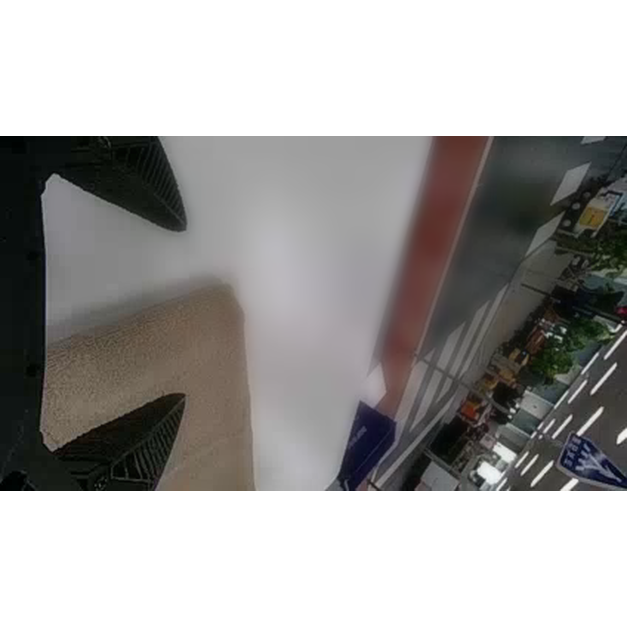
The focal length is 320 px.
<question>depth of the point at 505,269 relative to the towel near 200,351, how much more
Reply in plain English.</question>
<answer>The additional distance from the camera to the point at 505,269, beyond the towel near 200,351, is 471.2 cm.</answer>
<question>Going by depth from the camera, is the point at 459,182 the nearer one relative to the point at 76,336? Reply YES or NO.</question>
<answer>NO</answer>
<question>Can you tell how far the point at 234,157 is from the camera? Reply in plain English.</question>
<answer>The camera's distance to the point at 234,157 comes out to 25.4 cm.</answer>
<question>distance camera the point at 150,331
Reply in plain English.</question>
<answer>The camera's distance to the point at 150,331 comes out to 26.8 cm.</answer>
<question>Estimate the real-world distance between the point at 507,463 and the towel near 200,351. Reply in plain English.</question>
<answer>Going straight from the point at 507,463 to the towel near 200,351 covers 975.2 cm.</answer>
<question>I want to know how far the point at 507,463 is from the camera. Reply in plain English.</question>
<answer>The camera depth at the point at 507,463 is 786.2 cm.</answer>
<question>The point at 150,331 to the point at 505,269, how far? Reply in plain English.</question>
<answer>The actual distance between the point at 150,331 and the point at 505,269 is close to 575.2 cm.</answer>
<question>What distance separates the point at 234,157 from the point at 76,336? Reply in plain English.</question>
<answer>The actual distance between the point at 234,157 and the point at 76,336 is close to 18.1 cm.</answer>
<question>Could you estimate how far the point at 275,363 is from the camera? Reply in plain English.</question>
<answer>The range from the camera to the point at 275,363 is 43.3 cm.</answer>
